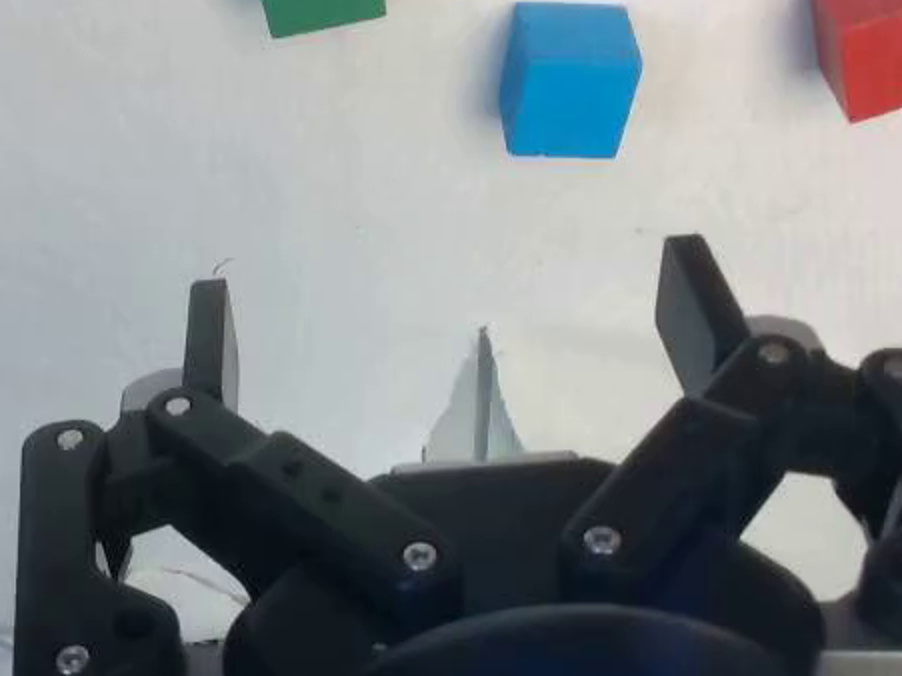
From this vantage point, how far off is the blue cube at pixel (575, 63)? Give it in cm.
Its depth is about 52.2cm.
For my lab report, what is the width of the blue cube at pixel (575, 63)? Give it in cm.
It measures about 6.1cm.
